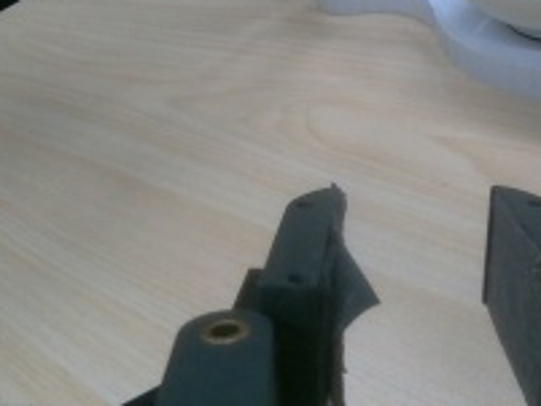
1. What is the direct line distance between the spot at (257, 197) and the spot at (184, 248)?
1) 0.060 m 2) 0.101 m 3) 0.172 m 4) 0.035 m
4
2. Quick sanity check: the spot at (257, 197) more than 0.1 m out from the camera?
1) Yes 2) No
1
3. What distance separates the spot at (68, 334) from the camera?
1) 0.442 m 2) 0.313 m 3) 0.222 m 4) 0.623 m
3
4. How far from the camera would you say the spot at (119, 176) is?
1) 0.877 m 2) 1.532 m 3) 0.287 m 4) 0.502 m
3
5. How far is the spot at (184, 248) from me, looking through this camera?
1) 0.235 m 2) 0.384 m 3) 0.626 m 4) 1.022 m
1
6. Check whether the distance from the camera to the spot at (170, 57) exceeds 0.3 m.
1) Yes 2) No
1
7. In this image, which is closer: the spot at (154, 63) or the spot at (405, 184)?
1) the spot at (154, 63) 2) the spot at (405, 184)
2
